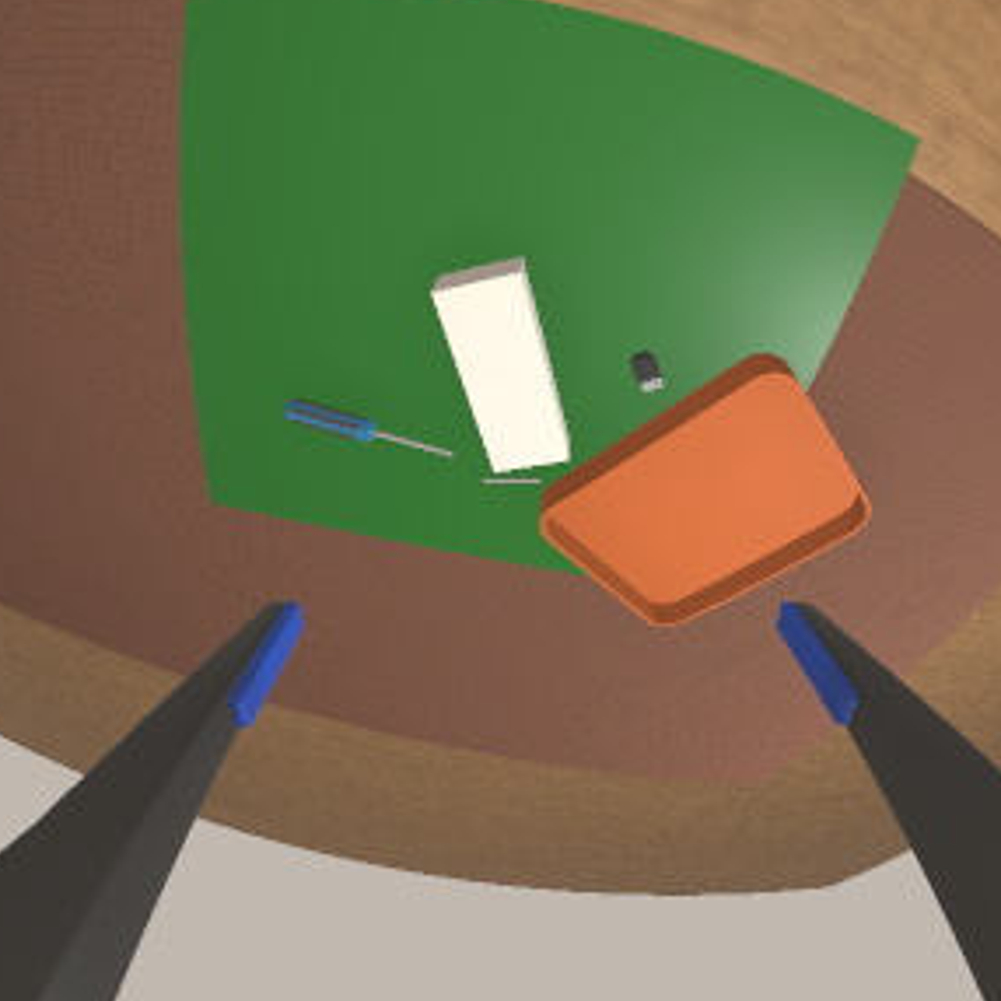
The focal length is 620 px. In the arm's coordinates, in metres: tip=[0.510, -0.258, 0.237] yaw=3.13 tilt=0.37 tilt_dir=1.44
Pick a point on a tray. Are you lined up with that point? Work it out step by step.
Tray: at (708, 495)
Going straight down, the gripper lands at: (549, 185)
Error right in the image ≈ 0.137 m
Error up in the image ≈ -0.234 m
Image right, in the arm's axes = (cos(yaw), sin(yaw)) = (cos(3.13), sin(3.13)) = (-1.000, 0.012)
Image up, in the arm's axes = (-sin(yaw), cos(yaw)) = (-0.012, -1.000)
Move = error right × image right + error up × image up = 0.137 × (-1.000, 0.012) + (-0.234) × (-0.012, -1.000) = (-0.134, 0.236) m
Target = tip + move = (0.510, -0.258) + (-0.134, 0.236) = (0.376, -0.022) m
Length of the move = √((-0.134)² + 0.236²) = 0.271 m
Lined up (within 0.02 m)? 0.271 ≥ 0.02, so no
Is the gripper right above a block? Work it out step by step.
Block: at (502, 362)
Going straight down, the gripper lands at: (549, 185)
Error right in the image ≈ -0.027 m
Error up in the image ≈ -0.107 m
Image right, in the arm's axes = (cos(yaw), sin(yaw)) = (cos(3.13), sin(3.13)) = (-1.000, 0.012)
Image up, in the arm's axes = (-sin(yaw), cos(yaw)) = (-0.012, -1.000)
Move = error right × image right + error up × image up = -0.027 × (-1.000, 0.012) + (-0.107) × (-0.012, -1.000) = (0.028, 0.107) m
Target = tip + move = (0.510, -0.258) + (0.028, 0.107) = (0.538, -0.151) m
Length of the move = √(0.028² + 0.107²) = 0.111 m
Lined up (within 0.02 m)? 0.111 ≥ 0.02, so no
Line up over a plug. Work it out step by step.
Plug: at (645, 372)
Going straight down, the gripper lands at: (549, 185)
Error right in the image ≈ 0.068 m
Error up in the image ≈ -0.122 m
Image right, in the arm's axes = (cos(yaw), sin(yaw)) = (cos(3.13), sin(3.13)) = (-1.000, 0.012)
Image up, in the arm's axes = (-sin(yaw), cos(yaw)) = (-0.012, -1.000)
Move = error right × image right + error up × image up = 0.068 × (-1.000, 0.012) + (-0.122) × (-0.012, -1.000) = (-0.067, 0.123) m
Target = tip + move = (0.510, -0.258) + (-0.067, 0.123) = (0.443, -0.135) m
Length of the move = √((-0.067)² + 0.123²) = 0.140 m
Already lined up (within 0.02 m)? 0.140 ≥ 0.02, so no
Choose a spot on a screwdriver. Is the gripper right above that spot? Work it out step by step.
Screwdriver: at (344, 425)
Going straight down, the gripper lands at: (549, 185)
Error right in the image ≈ -0.142 m
Error up in the image ≈ -0.168 m
Image right, in the arm's axes = (cos(yaw), sin(yaw)) = (cos(3.13), sin(3.13)) = (-1.000, 0.012)
Image up, in the arm's axes = (-sin(yaw), cos(yaw)) = (-0.012, -1.000)
Move = error right × image right + error up × image up = -0.142 × (-1.000, 0.012) + (-0.168) × (-0.012, -1.000) = (0.144, 0.166) m
Target = tip + move = (0.510, -0.258) + (0.144, 0.166) = (0.654, -0.092) m
Length of the move = √(0.144² + 0.166²) = 0.220 m
Lined up (within 0.02 m)? 0.220 ≥ 0.02, so no
